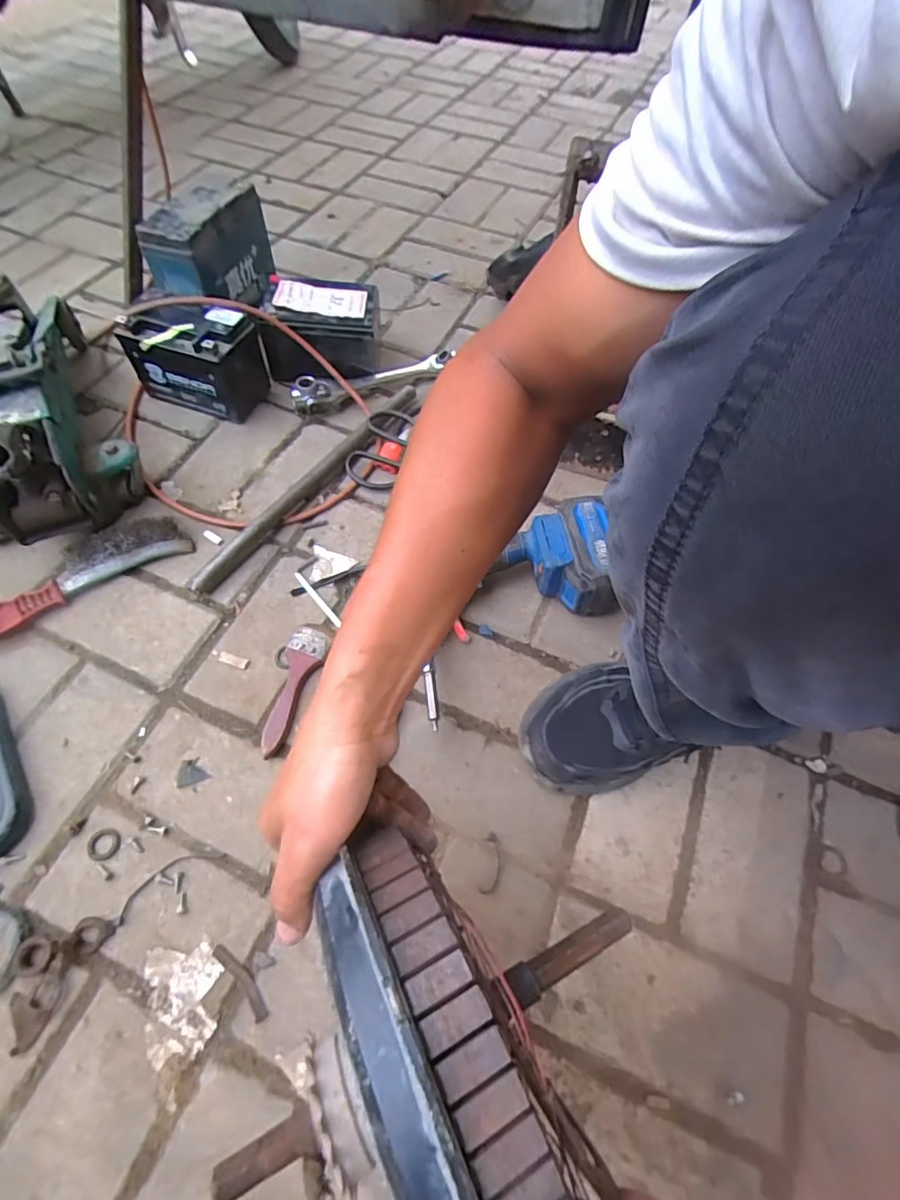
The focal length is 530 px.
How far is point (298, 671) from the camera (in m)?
0.509
